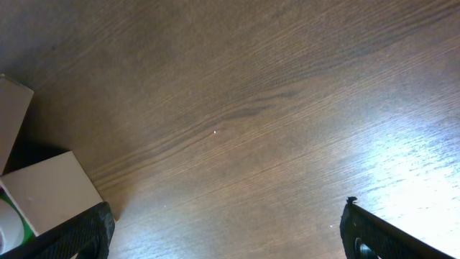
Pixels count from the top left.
- measured fingertip distance to the white tape roll at (x=11, y=227) (cm): 40.0
